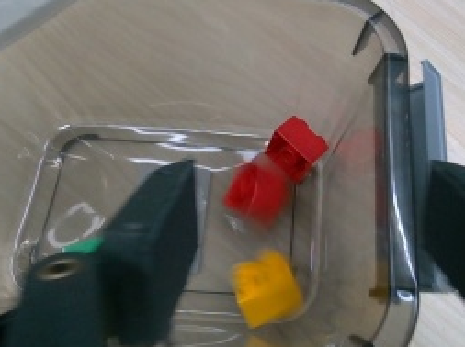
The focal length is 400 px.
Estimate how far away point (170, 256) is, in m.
0.075
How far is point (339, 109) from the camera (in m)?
0.231
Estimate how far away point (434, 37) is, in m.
0.331
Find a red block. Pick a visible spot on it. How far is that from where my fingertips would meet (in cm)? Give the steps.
Where the fingertips would meet: at (308, 184), depth ≈ 11.2 cm
Red block: at (298, 147), depth ≈ 25.4 cm
Ahead = object depth - fingertip depth = 25.4 - 11.2 = 14.2 cm
Right of the fingertips ≈ 0.5 cm
Down from the fingertips ≈ -1.5 cm
Straight-line distance = √(ahead² + right² + down²) = √(14.2² + 0.5² + (-1.5)²) = 14.3 cm
